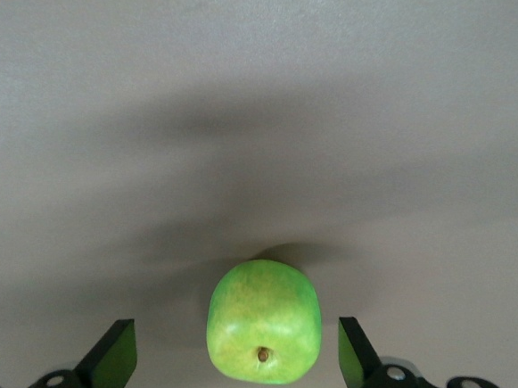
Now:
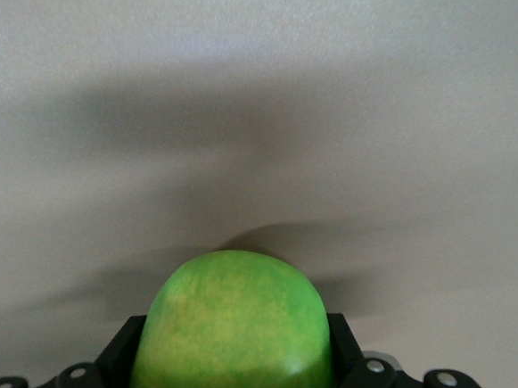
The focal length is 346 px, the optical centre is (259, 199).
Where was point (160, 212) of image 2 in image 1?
[220, 238]
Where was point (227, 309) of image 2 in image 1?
[263, 292]
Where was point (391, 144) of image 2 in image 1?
[357, 197]
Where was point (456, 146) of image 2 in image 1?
[396, 198]
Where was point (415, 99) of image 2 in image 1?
[369, 172]
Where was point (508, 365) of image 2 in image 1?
[450, 337]
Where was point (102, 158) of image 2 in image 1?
[187, 207]
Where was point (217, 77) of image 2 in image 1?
[254, 164]
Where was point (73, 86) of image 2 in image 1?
[175, 170]
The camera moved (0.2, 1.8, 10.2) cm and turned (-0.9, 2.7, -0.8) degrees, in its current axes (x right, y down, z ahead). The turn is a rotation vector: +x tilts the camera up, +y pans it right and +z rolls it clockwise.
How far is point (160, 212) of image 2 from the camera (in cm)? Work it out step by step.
In image 1: (220, 238)
Lens distortion: small
With the camera's turn undone = (220, 238) rotated by (0.9, -2.7, 0.8) degrees = (203, 232)
Shift in x = 203 - 160 = 43 px
Pixels from centre = 203 - 259 = -56 px
Depth = (focal length * move right - pixels from centre * move ahead) / shift = (346 * 0.2 - (-56) * 10.2) / 43 = (69.2 - (-571.2)) / 43 = 640.4 / 43 = 14.9 cm
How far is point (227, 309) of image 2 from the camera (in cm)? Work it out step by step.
In image 1: (263, 292)
Lens distortion: small
With the camera's turn undone = (263, 292) rotated by (0.9, -2.7, 0.8) degrees = (245, 286)
Shift in y = 286 - 309 = -23 px
Pixels from centre = 286 - 199 = 87 px
Depth = (focal length * move down - pixels from centre * move ahead) / shift = (346 * 1.8 - 87 * 10.2) / (-23) = (622.8 - 887.4) / (-23) = -264.6 / (-23) = 11.5 cm
